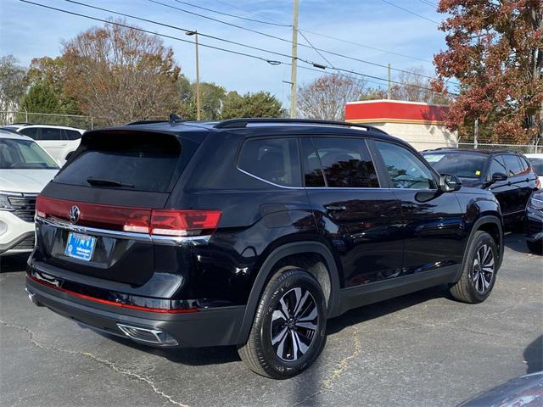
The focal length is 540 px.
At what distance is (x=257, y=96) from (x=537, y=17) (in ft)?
91.6

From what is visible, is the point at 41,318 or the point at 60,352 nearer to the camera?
the point at 60,352

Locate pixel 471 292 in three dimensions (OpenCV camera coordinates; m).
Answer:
(2.14, 0.95, 5.79)

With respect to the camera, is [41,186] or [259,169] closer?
[259,169]

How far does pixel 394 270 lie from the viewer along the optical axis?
4.74 meters

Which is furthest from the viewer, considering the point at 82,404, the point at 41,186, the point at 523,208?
the point at 523,208

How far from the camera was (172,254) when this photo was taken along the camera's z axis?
3289 mm

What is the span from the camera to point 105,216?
11.5 feet

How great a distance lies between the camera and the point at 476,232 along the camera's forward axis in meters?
5.81

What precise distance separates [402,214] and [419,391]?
63.3 inches

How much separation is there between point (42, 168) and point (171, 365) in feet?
15.8

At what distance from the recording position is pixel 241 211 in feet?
11.6

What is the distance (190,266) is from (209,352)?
1.36m

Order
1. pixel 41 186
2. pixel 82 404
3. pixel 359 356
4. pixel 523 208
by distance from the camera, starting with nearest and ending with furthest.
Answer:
pixel 82 404 < pixel 359 356 < pixel 41 186 < pixel 523 208

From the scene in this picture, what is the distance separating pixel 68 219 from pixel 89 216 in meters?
0.27

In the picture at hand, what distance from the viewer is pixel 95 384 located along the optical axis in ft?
12.4

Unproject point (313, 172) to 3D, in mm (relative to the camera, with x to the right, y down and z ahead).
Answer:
(329, -243, 4238)

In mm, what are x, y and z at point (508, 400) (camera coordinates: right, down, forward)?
(976, 812, 2227)

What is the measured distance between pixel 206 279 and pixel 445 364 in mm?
2122

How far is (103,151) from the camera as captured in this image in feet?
13.3

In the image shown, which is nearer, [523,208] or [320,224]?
[320,224]

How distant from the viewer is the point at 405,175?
5.10 metres

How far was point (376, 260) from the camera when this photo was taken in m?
4.53
